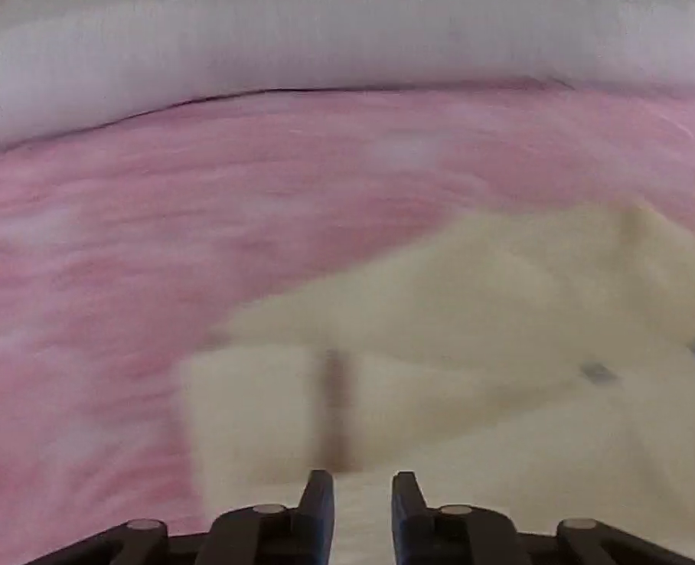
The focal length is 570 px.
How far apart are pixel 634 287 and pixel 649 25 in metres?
0.33

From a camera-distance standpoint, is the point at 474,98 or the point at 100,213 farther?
the point at 474,98

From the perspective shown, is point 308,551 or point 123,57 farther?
point 123,57

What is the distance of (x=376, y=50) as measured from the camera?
1.448 ft

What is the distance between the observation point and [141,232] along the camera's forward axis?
1.089 feet

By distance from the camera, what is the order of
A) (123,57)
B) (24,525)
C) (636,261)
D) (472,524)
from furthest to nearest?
(123,57) → (636,261) → (24,525) → (472,524)

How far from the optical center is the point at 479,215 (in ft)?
1.12

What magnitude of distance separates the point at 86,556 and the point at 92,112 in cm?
42.9

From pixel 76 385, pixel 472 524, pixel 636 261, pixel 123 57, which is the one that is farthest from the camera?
pixel 123 57

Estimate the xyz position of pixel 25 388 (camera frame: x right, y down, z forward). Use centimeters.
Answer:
(-16.5, 4.9, 25.3)

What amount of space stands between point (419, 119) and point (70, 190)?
26.0 centimetres

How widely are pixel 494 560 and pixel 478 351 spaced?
197mm

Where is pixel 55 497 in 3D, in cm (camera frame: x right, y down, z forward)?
(-12.9, 9.0, 21.2)

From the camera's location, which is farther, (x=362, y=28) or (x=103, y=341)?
(x=362, y=28)

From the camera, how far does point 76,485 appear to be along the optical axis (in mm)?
217

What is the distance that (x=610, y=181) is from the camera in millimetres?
373

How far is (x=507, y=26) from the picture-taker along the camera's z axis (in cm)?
44.8

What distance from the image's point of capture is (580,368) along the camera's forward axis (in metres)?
0.26

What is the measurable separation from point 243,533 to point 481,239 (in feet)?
0.87

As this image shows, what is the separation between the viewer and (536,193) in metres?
0.36

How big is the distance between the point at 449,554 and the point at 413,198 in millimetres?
277

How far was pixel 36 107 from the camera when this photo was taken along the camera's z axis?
0.41m

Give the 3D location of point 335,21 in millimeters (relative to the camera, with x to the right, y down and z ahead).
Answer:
(-11, -212, 425)
